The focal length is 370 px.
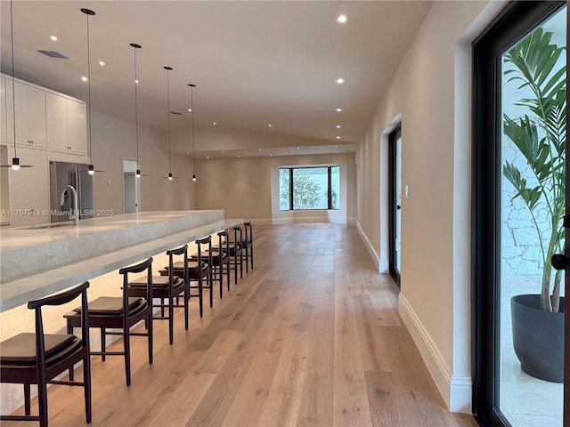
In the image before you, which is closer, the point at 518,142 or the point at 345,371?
the point at 518,142

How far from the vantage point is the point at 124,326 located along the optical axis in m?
2.44

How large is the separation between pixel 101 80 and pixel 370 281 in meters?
5.29

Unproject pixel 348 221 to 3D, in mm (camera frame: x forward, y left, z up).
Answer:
(14109, -2424, -288)

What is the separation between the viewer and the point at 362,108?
21.2 ft

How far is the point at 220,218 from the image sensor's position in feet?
22.1

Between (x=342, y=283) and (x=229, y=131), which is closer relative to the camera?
(x=342, y=283)

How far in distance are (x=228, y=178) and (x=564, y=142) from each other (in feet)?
43.4

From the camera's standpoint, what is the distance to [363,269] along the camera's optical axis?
19.8 ft

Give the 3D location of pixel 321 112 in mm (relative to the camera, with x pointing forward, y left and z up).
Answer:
(7148, -713, 1950)

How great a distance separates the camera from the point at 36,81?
6234 millimetres

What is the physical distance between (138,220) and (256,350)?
2.37 metres

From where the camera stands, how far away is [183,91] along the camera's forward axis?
6.33 meters

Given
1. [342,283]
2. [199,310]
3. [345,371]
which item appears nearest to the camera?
[345,371]

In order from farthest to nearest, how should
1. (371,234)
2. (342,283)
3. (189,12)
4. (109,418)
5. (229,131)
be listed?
1. (229,131)
2. (371,234)
3. (342,283)
4. (189,12)
5. (109,418)

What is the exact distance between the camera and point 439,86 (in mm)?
2463

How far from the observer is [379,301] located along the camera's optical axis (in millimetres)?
4324

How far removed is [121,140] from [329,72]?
6509 mm

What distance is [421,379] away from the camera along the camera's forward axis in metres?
2.53

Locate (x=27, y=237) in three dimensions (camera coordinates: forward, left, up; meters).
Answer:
(2.79, 1.94, -0.18)

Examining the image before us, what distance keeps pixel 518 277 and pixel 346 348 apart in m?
1.59

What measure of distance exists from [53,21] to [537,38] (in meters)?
4.20
